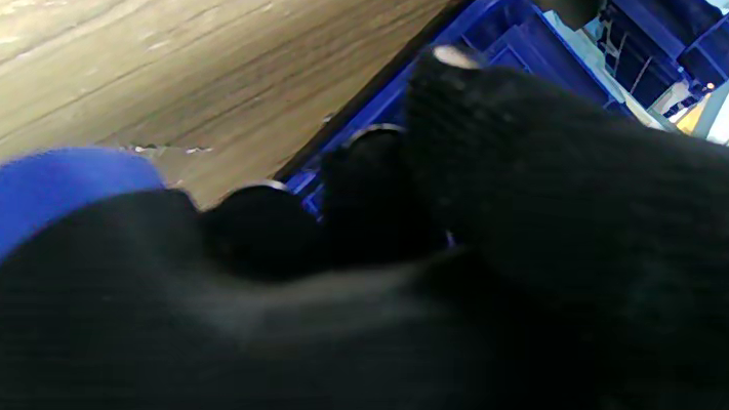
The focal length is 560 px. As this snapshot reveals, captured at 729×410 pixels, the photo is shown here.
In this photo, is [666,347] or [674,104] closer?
[666,347]

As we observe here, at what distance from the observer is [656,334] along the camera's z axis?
0.060 meters

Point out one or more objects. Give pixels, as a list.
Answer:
- glove (628, 336)

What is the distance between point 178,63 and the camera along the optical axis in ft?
0.747

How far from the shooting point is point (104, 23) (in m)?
0.188

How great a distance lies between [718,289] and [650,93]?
1.542 feet

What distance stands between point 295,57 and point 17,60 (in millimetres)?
118

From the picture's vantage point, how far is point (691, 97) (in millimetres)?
412

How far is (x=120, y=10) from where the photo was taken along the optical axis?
0.611 ft

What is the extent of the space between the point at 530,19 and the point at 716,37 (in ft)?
0.555

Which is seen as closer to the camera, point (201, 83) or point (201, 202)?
point (201, 83)

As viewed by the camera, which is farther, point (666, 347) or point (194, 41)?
point (194, 41)

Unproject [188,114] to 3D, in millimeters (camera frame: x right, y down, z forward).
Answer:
(-75, -41, 264)

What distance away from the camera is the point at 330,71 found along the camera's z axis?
310 millimetres

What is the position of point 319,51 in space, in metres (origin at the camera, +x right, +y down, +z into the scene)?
(-0.021, -0.077, 0.283)

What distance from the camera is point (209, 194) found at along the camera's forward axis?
1.185 feet

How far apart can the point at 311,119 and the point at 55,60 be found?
0.173 meters

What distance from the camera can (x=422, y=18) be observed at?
1.056 ft
